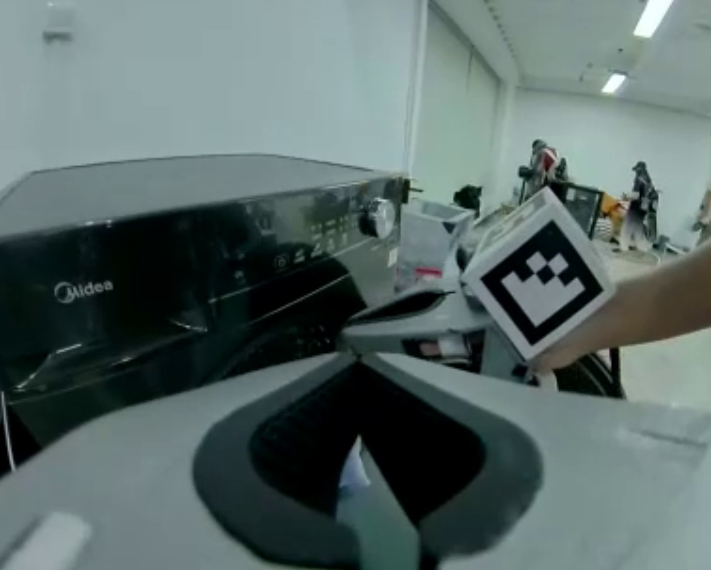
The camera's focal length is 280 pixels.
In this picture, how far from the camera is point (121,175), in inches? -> Approximately 13.0 in
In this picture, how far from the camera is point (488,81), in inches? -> Approximately 131.1 in
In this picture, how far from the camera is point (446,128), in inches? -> Approximately 102.7 in
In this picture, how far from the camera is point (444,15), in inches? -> Approximately 73.3 in
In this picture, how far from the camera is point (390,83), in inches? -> Approximately 56.6 in
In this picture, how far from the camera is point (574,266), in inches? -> Approximately 5.1 in
